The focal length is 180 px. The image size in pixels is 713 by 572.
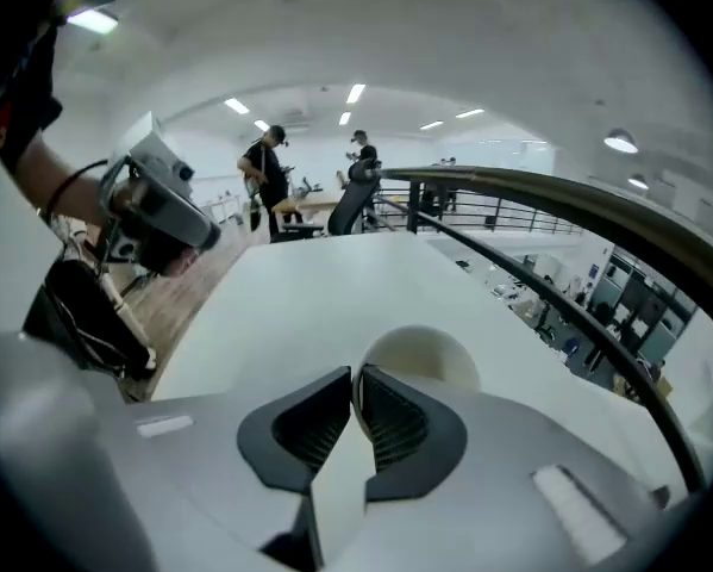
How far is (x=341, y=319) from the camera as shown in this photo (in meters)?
0.300

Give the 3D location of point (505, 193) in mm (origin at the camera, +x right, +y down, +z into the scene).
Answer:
(386, -238, 351)

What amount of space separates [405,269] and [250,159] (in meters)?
2.118

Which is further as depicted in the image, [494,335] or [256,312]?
[256,312]

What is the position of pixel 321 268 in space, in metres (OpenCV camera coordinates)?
(-0.087, -0.043, 0.444)

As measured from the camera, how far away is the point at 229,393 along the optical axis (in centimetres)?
18.5

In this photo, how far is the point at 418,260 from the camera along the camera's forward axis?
18.34 inches

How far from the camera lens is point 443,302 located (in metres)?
0.325

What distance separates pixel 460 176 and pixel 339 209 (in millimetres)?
1035

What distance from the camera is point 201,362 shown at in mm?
219

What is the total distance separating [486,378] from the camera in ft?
0.637

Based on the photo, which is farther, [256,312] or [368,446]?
[256,312]

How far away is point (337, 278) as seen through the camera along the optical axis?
15.94 inches

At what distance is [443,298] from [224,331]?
1.355 feet

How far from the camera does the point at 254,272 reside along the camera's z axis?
0.443m

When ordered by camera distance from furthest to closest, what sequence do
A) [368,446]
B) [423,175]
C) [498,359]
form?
[423,175] > [498,359] > [368,446]

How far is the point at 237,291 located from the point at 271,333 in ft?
0.586

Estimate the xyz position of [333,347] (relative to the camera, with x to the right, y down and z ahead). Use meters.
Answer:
(-0.033, 0.089, 0.254)

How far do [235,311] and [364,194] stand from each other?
3.547 feet

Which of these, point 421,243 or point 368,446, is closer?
point 368,446

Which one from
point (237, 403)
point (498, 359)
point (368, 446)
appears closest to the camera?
point (368, 446)

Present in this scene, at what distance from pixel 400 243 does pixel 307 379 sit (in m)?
0.479

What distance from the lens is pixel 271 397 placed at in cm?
18.9
